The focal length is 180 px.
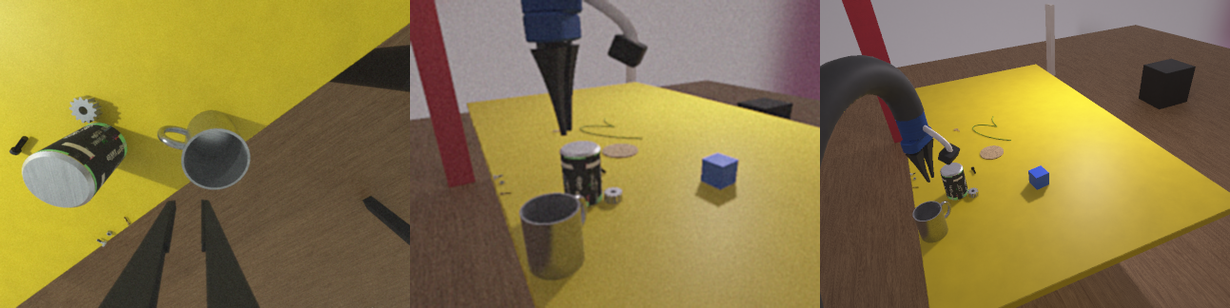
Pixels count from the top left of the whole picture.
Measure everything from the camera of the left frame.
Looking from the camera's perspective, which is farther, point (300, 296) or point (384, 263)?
point (300, 296)

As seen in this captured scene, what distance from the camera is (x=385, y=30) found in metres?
0.236

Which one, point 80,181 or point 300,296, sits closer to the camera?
point 80,181

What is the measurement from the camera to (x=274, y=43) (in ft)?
0.781

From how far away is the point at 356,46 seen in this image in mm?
243

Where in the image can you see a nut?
(110, 233)

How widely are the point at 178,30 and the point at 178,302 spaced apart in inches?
98.92

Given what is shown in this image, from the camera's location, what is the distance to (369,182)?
1340 mm

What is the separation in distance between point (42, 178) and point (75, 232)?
0.824 ft

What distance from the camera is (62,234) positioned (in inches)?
14.89

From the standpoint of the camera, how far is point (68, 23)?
222mm

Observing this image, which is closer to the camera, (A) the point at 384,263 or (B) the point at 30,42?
(B) the point at 30,42

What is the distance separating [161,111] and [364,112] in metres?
1.346

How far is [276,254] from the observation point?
167.5 centimetres

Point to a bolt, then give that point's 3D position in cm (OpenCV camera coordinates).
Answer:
(18, 146), at (-28.9, -1.1, 28.0)

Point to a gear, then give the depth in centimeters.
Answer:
(83,111), 25.8 centimeters

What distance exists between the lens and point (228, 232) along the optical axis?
1.527m

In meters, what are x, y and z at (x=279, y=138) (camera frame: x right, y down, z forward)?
(0.481, -0.097, 1.164)

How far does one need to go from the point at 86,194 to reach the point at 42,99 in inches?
6.73

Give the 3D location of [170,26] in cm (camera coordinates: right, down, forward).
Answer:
(-4.4, -16.0, 22.7)

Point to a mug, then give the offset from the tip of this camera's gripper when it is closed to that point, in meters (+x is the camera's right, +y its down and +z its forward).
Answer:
(210,150), offset (0.019, -0.037, 0.186)

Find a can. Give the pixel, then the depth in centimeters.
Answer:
(75, 165), 18.6 centimeters
